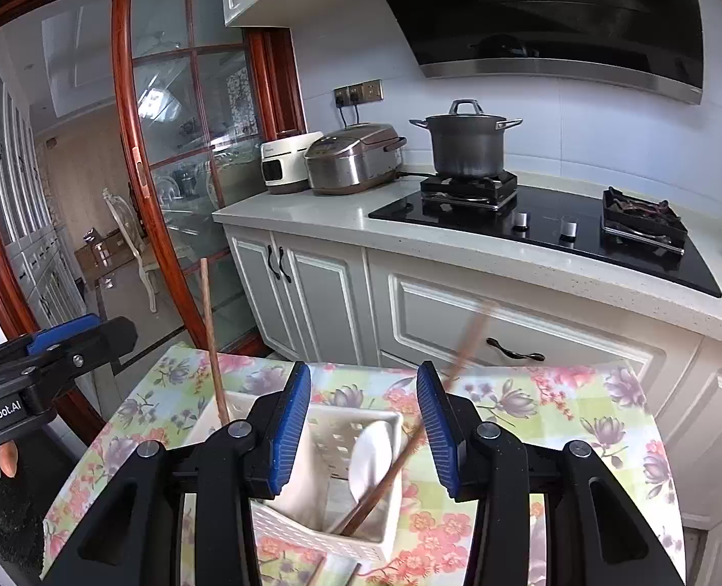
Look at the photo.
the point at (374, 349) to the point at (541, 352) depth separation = 36 cm
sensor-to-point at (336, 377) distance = 43 cm
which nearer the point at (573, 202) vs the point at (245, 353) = the point at (573, 202)
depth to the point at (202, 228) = 131 cm
